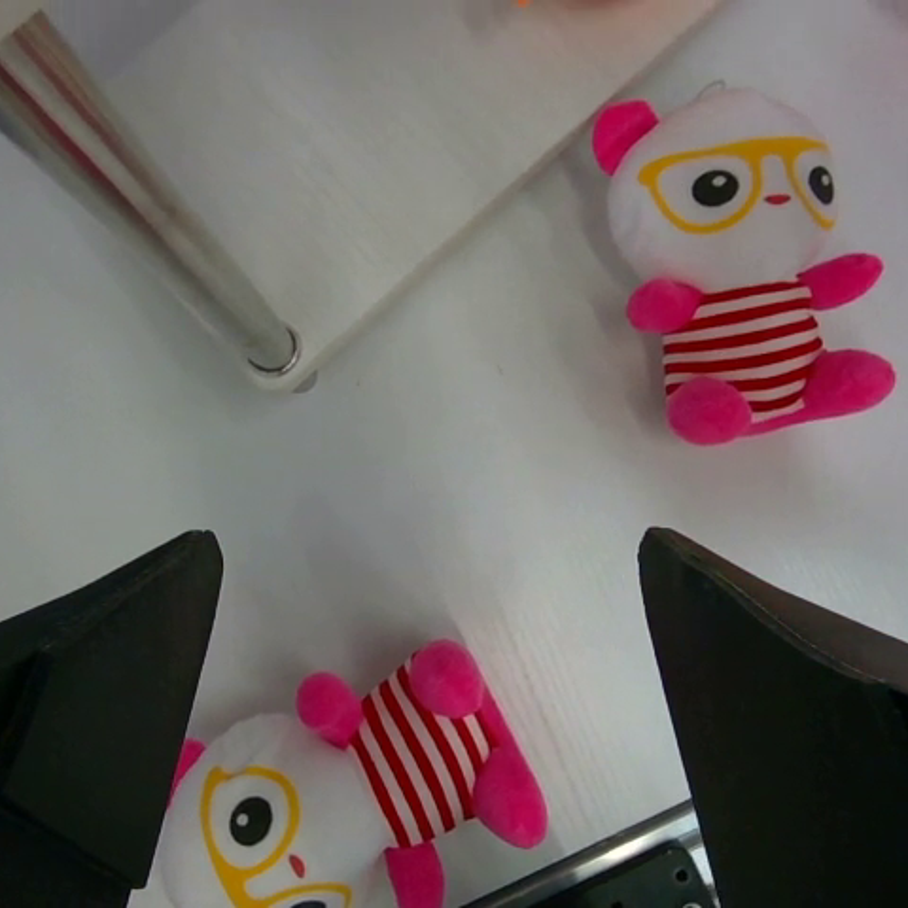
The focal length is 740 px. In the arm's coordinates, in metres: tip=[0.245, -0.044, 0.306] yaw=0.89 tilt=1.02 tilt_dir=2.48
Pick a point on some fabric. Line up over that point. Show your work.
Fabric: pixel (422, 757)
Going straight down, the gripper lands at: (452, 561)
Gap right in the picture ≈ -0.014 m
Gap up in the picture ≈ -0.097 m
Picture right, in the arm's axes = (cos(yaw), sin(yaw)) = (cos(0.89), sin(0.89)) = (0.629, 0.777)
Picture up, in the arm's axes = (-sin(yaw), cos(yaw)) = (-0.777, 0.629)
Move = gap right * picture right + gap up * picture up = -0.014 * (0.629, 0.777) + (-0.097) * (-0.777, 0.629) = (0.067, -0.072) m
New position = tip + move = (0.245, -0.044) + (0.067, -0.072) = (0.312, -0.116) m
Distance to move = sqrt(0.067^2 + (-0.072)^2) = 0.098 m
Lined up before the move (within 0.02 m)? 0.098 >= 0.02, so no
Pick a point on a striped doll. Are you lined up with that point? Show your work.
Striped doll: pixel (721, 188)
Going straight down, the gripper lands at: (452, 561)
Gap right in the picture ≈ 0.141 m
Gap up in the picture ≈ 0.186 m
Picture right, in the arm's axes = (cos(yaw), sin(yaw)) = (cos(0.89), sin(0.89)) = (0.629, 0.777)
Picture up, in the arm's axes = (-sin(yaw), cos(yaw)) = (-0.777, 0.629)
Move = gap right * picture right + gap up * picture up = 0.141 * (0.629, 0.777) + 0.186 * (-0.777, 0.629) = (-0.056, 0.227) m
New position = tip + move = (0.245, -0.044) + (-0.056, 0.227) = (0.189, 0.183) m
Distance to move = sqrt((-0.056)^2 + 0.227^2) = 0.234 m
Lined up (within 0.02 m)? 0.234 >= 0.02, so no
